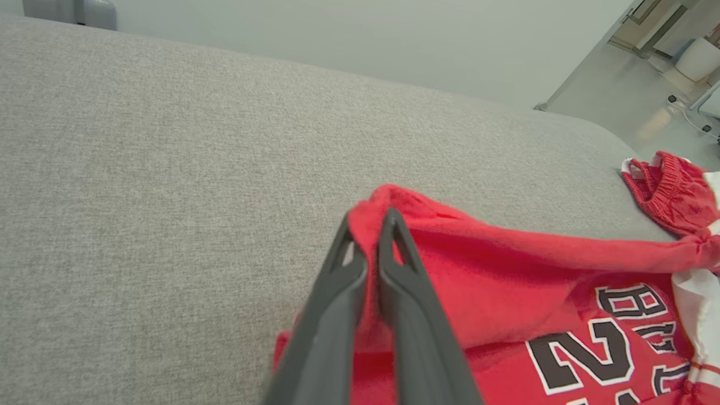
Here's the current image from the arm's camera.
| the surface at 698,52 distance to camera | 3164 mm |
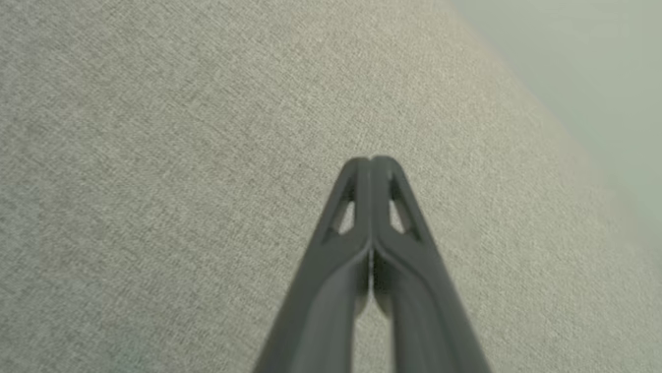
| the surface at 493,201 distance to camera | 294 mm |
